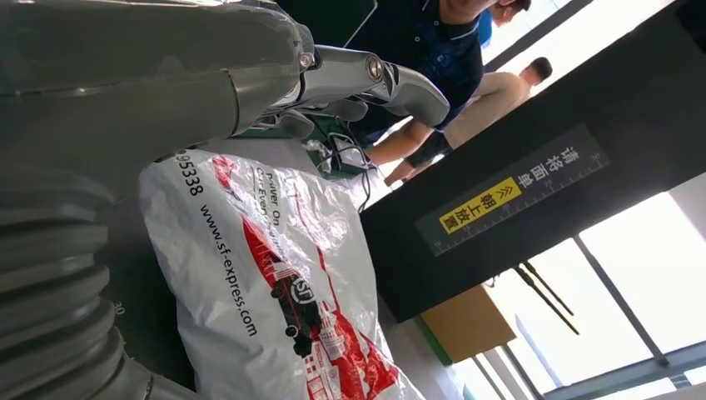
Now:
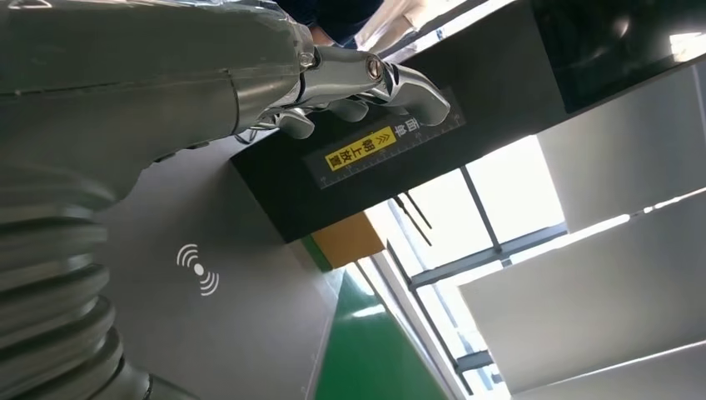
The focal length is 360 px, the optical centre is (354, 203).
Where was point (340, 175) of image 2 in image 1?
[457, 238]
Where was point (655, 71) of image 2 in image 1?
out of view
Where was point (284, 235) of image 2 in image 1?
[395, 313]
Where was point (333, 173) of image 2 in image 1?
[449, 237]
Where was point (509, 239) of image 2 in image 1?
[677, 348]
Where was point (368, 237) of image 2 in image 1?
[494, 321]
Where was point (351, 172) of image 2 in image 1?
[470, 233]
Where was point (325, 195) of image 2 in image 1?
[441, 263]
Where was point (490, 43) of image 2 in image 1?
[626, 68]
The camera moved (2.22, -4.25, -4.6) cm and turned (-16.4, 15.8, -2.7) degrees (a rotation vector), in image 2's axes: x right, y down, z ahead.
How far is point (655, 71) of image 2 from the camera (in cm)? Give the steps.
In image 1: out of view, so can't triangulate
Depth by eye ≈ 39.3 cm
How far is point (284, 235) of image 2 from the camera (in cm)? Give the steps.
In image 1: (395, 313)
Lens distortion: small
Without the rotation = (395, 313) rotated by (16.4, -15.8, 2.7) degrees = (292, 206)
Parallax in y = 206 - 235 = -29 px
Pixels from centre = 206 - 203 = 3 px
Depth = (focal length * move down - pixels from centre * move ahead) / parallax = (360 * (-4.25) - 3 * (-4.6)) / (-29) = (-1530 - (-13.8)) / (-29) = -1516.2 / (-29) = 52.3 cm
